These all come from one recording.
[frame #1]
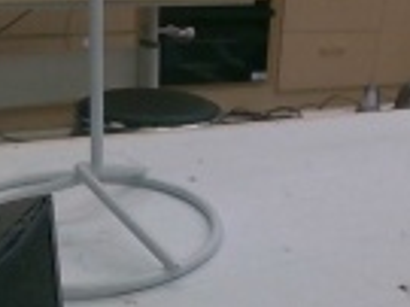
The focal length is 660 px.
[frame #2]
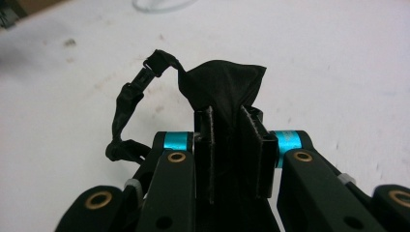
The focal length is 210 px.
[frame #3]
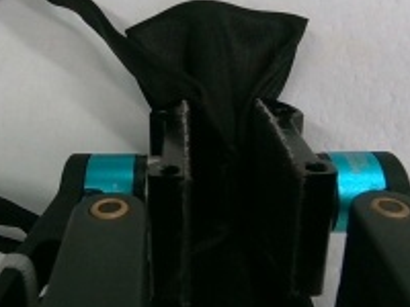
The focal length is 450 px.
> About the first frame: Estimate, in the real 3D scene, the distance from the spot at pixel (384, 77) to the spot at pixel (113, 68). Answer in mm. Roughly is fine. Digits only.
1314
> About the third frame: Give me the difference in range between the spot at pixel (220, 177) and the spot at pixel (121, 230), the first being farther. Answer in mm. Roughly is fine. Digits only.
30
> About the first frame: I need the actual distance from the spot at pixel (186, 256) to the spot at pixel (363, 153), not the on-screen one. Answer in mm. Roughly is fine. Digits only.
202
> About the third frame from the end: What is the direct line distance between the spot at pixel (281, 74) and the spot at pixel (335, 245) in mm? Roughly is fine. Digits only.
2441
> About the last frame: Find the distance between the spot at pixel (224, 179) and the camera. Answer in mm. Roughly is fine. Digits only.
94
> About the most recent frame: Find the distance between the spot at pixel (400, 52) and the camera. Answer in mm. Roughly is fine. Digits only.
118
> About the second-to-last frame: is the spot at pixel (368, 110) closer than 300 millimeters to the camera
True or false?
true
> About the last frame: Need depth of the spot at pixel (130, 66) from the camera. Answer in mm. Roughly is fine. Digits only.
102
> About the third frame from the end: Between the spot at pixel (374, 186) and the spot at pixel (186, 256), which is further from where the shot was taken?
spot at pixel (374, 186)
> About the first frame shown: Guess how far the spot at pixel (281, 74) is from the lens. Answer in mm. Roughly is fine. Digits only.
2717
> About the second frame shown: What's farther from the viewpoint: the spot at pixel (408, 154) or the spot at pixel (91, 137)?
spot at pixel (91, 137)
